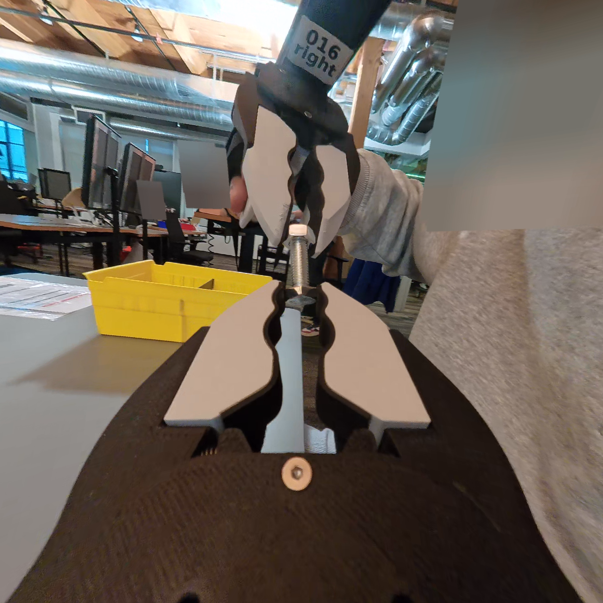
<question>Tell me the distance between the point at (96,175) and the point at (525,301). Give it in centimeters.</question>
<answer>They're about 130.2cm apart.</answer>
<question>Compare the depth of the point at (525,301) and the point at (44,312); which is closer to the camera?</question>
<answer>The point at (525,301), by the look of it.</answer>
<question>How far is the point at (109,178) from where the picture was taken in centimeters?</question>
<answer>I'd say 104.9cm.</answer>
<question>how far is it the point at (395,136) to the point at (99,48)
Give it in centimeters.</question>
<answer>That's roughly 504.3cm.</answer>
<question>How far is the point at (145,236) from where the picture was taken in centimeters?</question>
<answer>It's 139.3cm away.</answer>
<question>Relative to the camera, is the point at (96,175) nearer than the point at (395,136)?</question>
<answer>Yep.</answer>
